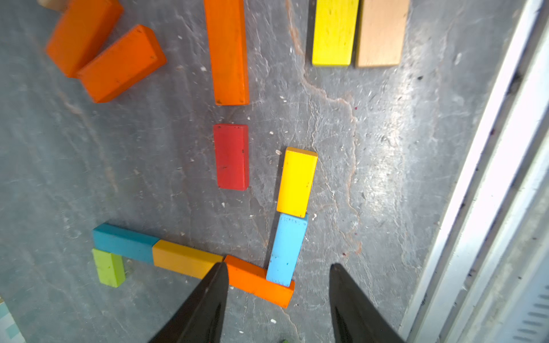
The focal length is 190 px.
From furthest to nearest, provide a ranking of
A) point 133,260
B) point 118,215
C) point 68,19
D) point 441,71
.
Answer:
point 133,260
point 118,215
point 68,19
point 441,71

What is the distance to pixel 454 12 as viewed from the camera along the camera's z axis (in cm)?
13.4

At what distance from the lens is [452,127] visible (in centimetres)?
15.5

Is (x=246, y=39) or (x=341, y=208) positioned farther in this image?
(x=341, y=208)

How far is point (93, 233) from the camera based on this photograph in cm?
25.0

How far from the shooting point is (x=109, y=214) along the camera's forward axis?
255mm

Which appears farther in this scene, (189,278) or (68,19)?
(189,278)

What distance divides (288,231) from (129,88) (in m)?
0.213

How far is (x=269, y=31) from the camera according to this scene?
0.158 meters

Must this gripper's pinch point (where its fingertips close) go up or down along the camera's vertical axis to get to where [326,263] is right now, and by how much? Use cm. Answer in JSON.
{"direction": "down", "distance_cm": 5.1}

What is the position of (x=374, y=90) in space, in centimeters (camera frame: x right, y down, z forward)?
(7.9, -5.8, 15.7)

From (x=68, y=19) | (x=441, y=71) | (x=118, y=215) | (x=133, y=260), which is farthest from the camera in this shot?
(x=133, y=260)

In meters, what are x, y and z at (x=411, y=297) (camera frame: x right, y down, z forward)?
(0.147, 0.134, 0.209)

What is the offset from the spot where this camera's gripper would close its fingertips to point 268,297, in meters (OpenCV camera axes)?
(-0.010, 0.095, 0.133)

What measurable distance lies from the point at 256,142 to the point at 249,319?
23.5 cm

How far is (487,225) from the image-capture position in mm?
173

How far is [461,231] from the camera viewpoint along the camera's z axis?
0.584 feet

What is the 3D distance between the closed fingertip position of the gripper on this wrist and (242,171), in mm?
105

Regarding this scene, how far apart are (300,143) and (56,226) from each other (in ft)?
1.239

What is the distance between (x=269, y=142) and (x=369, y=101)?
0.303ft

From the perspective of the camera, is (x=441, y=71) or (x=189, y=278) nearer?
(x=441, y=71)

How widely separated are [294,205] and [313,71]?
0.372ft

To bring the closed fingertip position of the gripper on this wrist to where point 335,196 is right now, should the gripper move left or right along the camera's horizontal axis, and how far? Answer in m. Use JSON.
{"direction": "right", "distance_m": 0.057}

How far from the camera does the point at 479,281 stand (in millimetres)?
190

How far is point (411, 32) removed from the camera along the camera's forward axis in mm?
141

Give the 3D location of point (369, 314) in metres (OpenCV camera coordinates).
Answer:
(0.031, 0.046, 0.064)

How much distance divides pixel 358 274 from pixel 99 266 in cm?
34.3
